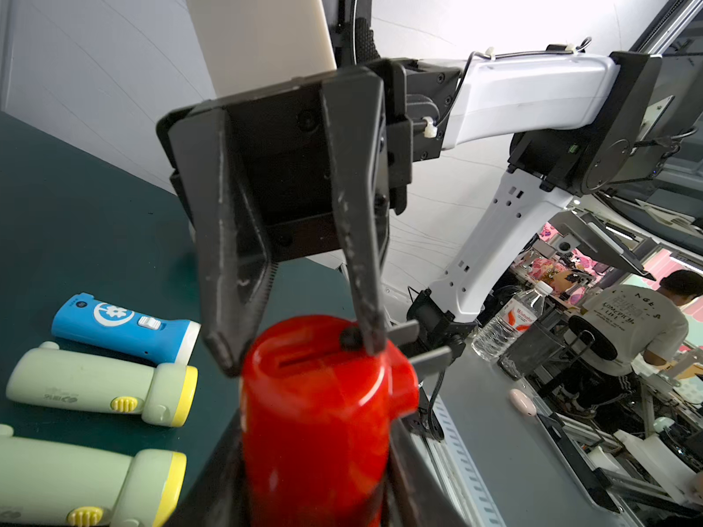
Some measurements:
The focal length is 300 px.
the spot at pixel (527, 466) camera range	56.1cm
the spot at pixel (556, 474) range from camera	60.6cm
the spot at pixel (175, 437) observed depth	24.2cm
the spot at pixel (123, 167) depth from viewpoint	51.9cm
the spot at pixel (121, 350) z-depth	24.3cm
camera-nearest of the spot at pixel (287, 379) and the spot at pixel (582, 491)	the spot at pixel (287, 379)
the spot at pixel (287, 379) distance from the spot at pixel (527, 466)	66.3cm
